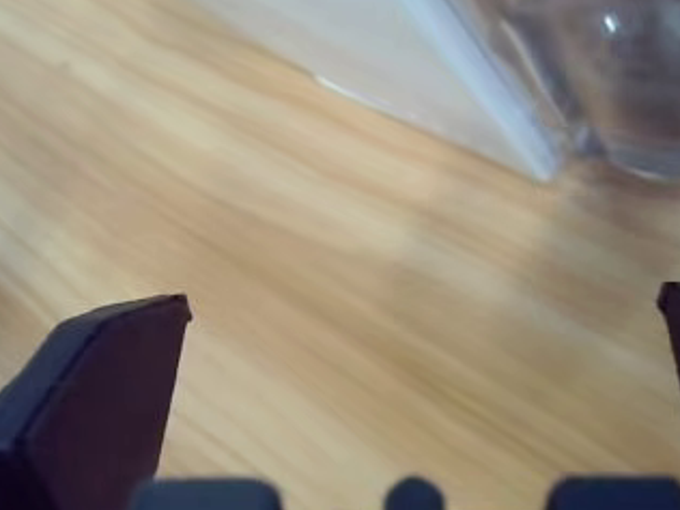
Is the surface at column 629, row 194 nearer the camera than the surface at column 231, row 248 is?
Yes
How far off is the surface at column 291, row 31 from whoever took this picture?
Approximately 24.0 centimeters
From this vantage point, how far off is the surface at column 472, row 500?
Approximately 24.2 centimeters
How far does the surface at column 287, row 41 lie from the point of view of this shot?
Approximately 26.7 centimeters
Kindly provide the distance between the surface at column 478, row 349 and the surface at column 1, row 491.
Approximately 20.1 centimeters
